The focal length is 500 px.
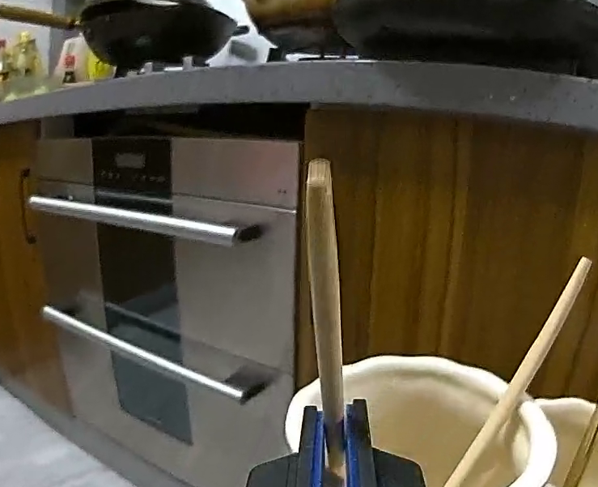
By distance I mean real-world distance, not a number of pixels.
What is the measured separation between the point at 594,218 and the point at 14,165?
1004 millimetres

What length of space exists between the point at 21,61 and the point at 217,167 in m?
1.242

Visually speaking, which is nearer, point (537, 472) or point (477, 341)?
point (537, 472)

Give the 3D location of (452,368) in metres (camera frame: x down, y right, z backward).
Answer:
(0.045, 0.055, -0.170)

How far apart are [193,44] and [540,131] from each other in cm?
85.8

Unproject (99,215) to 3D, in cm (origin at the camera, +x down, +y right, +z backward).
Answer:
(-4.5, -29.2, -69.0)

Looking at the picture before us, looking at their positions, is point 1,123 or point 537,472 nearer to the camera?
point 537,472

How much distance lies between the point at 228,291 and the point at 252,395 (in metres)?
0.140

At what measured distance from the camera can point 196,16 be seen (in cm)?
99.0

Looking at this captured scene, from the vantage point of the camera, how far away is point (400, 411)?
0.168 m

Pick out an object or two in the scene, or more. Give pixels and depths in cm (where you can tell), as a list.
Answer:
- tall cream vase (418, 402): 16.7 cm
- wooden chopstick (322, 290)

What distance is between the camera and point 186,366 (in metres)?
0.726

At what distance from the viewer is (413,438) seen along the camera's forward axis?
0.165 meters

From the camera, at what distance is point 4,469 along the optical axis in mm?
937

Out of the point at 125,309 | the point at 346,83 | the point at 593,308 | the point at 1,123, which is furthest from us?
the point at 1,123

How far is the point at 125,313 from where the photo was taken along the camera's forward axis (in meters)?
0.780

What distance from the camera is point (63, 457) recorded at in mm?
1008

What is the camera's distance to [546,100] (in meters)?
0.369
